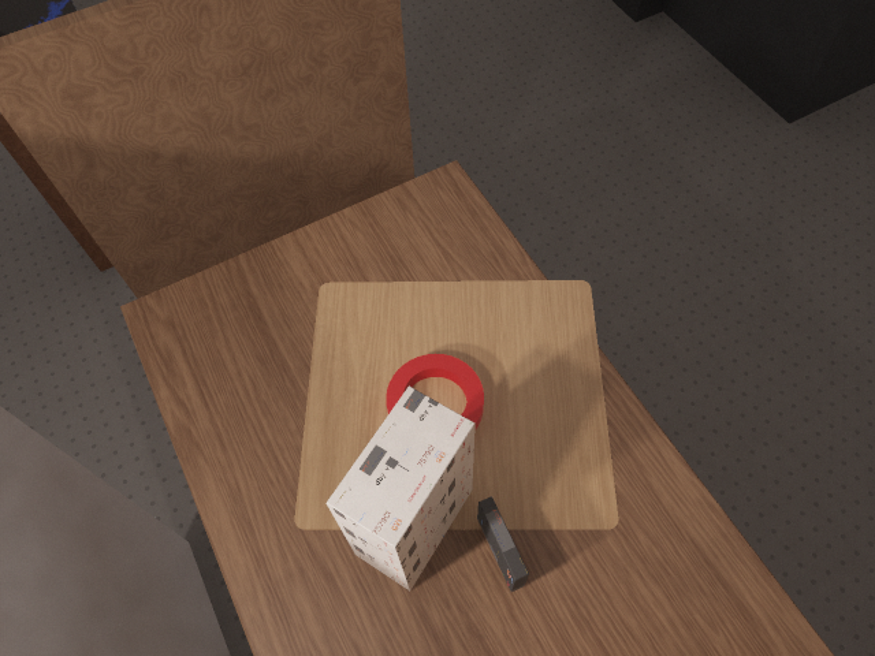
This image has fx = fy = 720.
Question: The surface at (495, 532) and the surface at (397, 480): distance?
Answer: 0.160 m

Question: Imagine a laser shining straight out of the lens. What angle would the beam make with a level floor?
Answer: 60°

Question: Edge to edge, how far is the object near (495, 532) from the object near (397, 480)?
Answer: 0.021 m

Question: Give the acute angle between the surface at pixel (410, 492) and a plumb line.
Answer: 90°

